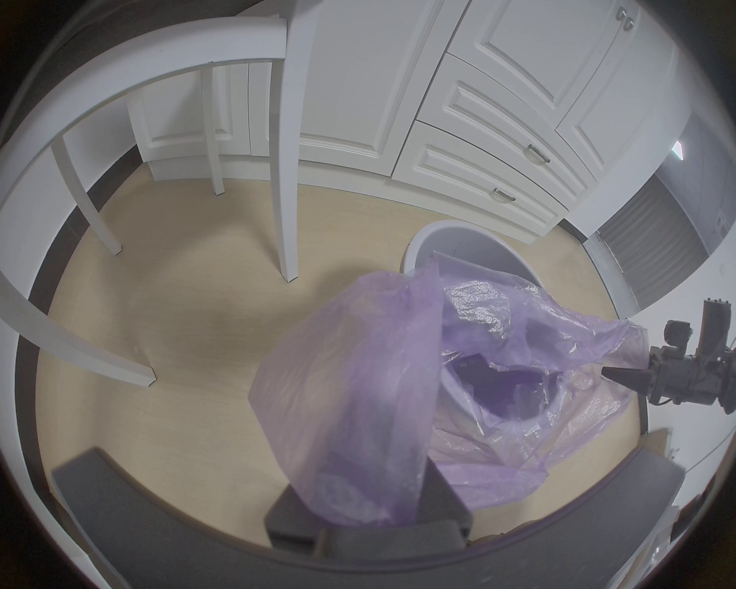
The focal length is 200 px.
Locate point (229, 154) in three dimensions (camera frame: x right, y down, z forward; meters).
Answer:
(-0.380, -0.388, 0.404)

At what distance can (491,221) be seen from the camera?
68.5cm

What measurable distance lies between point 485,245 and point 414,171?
0.40m

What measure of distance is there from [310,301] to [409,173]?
1.501 ft

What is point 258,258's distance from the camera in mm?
384

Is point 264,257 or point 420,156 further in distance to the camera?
point 420,156

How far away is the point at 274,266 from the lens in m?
0.39

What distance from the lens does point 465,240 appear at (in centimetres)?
23.5

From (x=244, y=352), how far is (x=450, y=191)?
69.8 cm

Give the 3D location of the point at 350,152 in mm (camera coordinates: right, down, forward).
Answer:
(-46, -380, 455)

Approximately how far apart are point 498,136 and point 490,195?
212mm

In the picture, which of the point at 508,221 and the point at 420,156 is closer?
the point at 420,156

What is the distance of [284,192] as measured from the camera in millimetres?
215

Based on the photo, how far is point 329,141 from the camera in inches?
16.81

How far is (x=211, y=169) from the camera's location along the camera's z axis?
371mm

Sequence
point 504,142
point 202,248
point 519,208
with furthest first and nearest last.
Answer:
point 519,208
point 504,142
point 202,248

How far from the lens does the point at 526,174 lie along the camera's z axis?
0.48 meters

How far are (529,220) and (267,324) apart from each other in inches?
38.74

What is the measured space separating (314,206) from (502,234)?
2.541 feet

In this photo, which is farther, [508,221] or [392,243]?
[508,221]

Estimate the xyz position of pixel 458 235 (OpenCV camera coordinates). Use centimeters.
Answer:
(11.1, -7.3, 22.5)

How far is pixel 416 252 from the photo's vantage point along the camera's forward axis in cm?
16.3

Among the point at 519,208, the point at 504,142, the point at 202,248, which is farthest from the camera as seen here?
the point at 519,208
